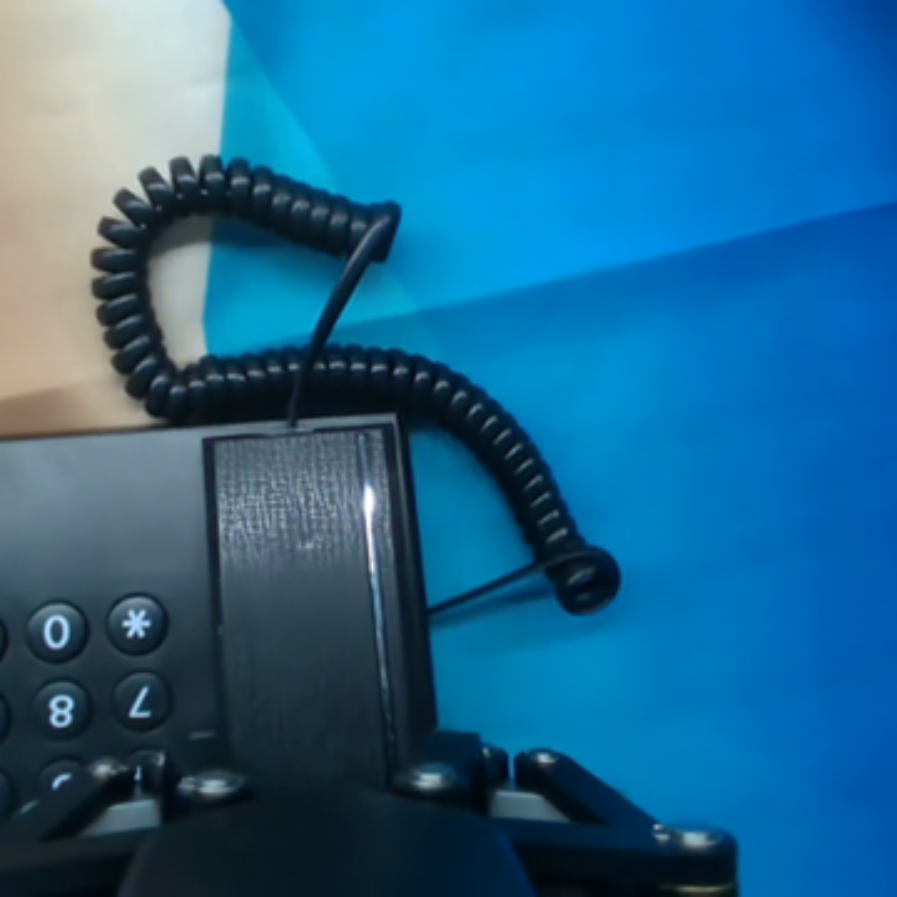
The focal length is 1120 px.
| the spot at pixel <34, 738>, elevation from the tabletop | 2.5 centimetres |
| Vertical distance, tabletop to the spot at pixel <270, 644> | 2.3 centimetres |
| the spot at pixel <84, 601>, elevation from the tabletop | 1.8 centimetres |
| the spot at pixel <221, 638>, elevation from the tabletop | 2.1 centimetres |
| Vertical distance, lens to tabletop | 28.5 centimetres |
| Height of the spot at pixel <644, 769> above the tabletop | 0.0 centimetres |
